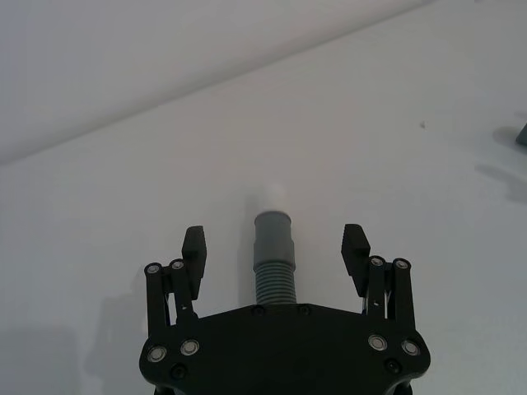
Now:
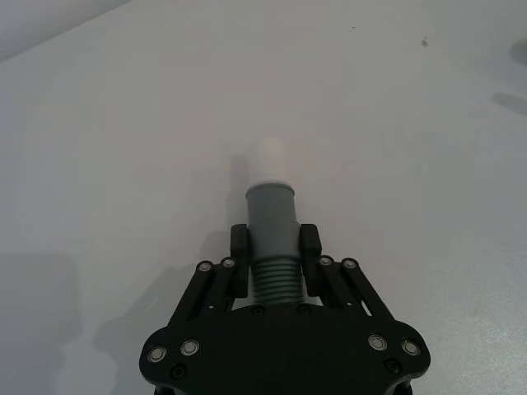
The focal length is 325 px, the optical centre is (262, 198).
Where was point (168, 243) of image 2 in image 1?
[212, 255]
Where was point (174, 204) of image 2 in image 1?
[220, 228]
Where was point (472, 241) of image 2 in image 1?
[454, 274]
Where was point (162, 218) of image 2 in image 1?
[210, 237]
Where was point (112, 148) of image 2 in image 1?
[179, 186]
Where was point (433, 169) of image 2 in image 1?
[425, 217]
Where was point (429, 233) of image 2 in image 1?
[418, 265]
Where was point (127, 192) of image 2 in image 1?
[186, 216]
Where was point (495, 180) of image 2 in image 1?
[477, 230]
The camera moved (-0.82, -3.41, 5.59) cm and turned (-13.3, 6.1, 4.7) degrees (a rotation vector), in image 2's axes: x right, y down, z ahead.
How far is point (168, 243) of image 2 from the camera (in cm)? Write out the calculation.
Match in image 1: (212, 255)
Lens distortion: small
Corrected for the turn = (212, 255) rotated by (13.3, -6.1, -4.7) degrees = (179, 185)
Shift in y = 185 - 243 = -58 px
Pixels from centre = 185 - 198 = -13 px
Depth = (focal length × move down - pixels from centre × move ahead) / shift = (325 × (-3.41) - (-13) × 5.59) / (-58) = (-1108.25 - (-72.67)) / (-58) = -1035.58 / (-58) = 17.9 cm
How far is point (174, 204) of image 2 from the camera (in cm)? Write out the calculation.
Match in image 1: (220, 228)
Lens distortion: small
Corrected for the turn = (220, 228) rotated by (13.3, -6.1, -4.7) degrees = (183, 157)
Shift in y = 157 - 204 = -47 px
Pixels from centre = 157 - 198 = -41 px
Depth = (focal length × move down - pixels from centre × move ahead) / shift = (325 × (-3.41) - (-41) × 5.59) / (-47) = (-1108.25 - (-229.19)) / (-47) = -879.06 / (-47) = 18.7 cm
